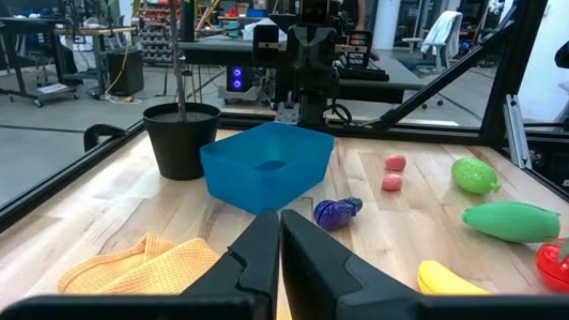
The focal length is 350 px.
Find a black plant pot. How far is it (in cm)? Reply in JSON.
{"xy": [179, 138], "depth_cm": 53.5}
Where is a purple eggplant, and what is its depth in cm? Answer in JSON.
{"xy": [334, 212], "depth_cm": 44.2}
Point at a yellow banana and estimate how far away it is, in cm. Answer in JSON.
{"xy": [439, 280], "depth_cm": 31.5}
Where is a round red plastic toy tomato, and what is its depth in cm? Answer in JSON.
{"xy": [562, 255], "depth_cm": 34.0}
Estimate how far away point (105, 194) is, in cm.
50.9
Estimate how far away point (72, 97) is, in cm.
422.9
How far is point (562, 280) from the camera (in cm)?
33.6
